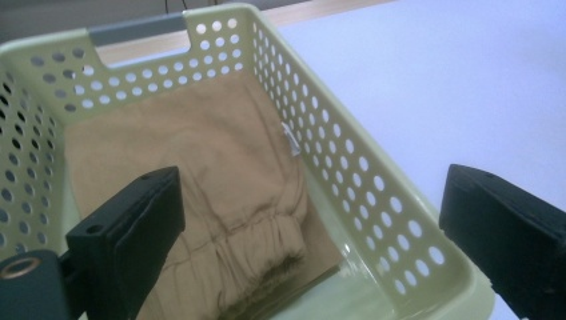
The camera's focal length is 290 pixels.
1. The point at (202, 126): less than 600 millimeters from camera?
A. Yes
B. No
A. Yes
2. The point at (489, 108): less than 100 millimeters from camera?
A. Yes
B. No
B. No
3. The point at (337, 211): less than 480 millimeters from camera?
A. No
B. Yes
B. Yes
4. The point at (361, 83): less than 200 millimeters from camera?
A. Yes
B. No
B. No
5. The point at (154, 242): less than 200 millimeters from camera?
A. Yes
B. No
A. Yes
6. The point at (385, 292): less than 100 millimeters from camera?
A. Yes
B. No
B. No
